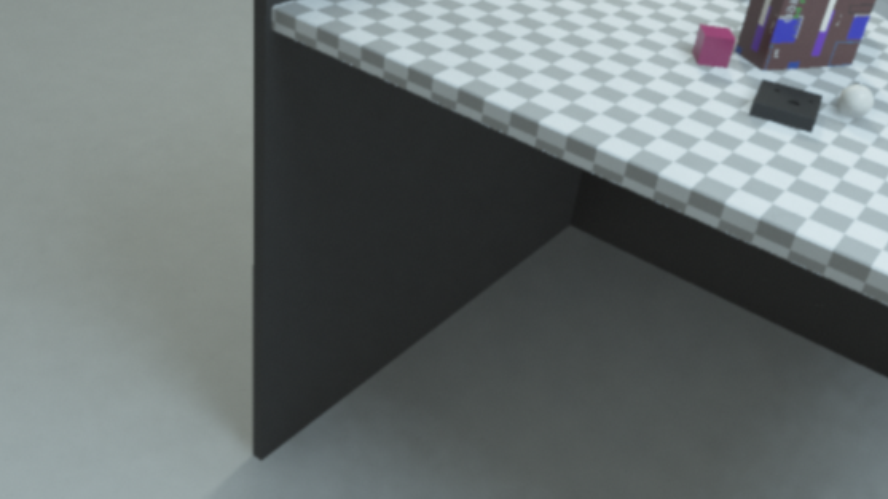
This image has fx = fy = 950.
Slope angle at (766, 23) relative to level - 90 degrees
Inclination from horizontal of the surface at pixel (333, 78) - 90 degrees
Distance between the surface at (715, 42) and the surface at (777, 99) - 12.3 cm
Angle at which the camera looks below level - 35 degrees
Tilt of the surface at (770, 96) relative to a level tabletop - 0 degrees
